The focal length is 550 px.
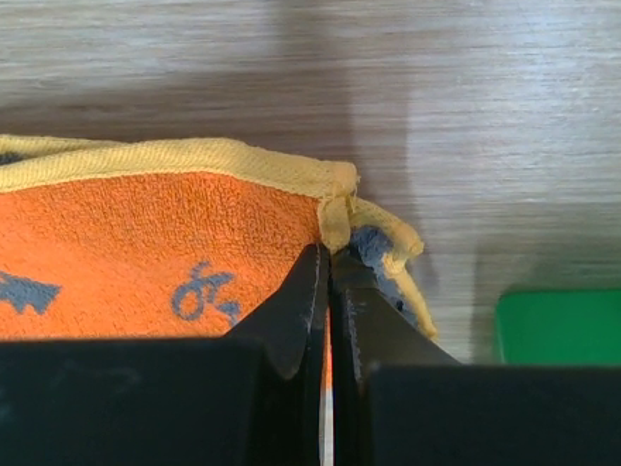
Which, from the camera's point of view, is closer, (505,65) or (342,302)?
(342,302)

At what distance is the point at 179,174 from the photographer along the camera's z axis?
180 mm

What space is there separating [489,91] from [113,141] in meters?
0.127

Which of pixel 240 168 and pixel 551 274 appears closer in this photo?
pixel 240 168

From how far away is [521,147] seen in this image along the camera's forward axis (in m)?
0.188

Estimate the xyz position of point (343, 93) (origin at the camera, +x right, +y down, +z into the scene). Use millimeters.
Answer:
(11, -47, 184)

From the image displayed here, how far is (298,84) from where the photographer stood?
183 mm

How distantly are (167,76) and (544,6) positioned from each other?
0.124 metres

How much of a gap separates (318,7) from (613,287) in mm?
162

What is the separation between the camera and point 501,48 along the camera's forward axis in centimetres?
16.9

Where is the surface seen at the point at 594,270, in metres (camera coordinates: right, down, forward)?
(0.114, 0.015, 0.216)

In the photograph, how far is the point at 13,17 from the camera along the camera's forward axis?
18.0 cm

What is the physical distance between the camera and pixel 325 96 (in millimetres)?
185

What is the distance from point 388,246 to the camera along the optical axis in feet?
0.559

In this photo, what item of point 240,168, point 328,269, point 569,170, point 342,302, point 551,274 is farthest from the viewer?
point 551,274

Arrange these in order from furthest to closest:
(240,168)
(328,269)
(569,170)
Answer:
(569,170) → (240,168) → (328,269)

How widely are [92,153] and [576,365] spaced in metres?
0.176

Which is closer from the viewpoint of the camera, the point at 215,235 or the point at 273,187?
the point at 273,187

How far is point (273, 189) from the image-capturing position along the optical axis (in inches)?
6.82

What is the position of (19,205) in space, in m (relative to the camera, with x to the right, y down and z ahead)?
(-0.102, -0.010, 0.199)

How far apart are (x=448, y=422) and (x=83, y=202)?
184 mm

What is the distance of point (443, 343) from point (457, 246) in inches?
2.17

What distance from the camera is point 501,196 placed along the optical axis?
7.91 inches
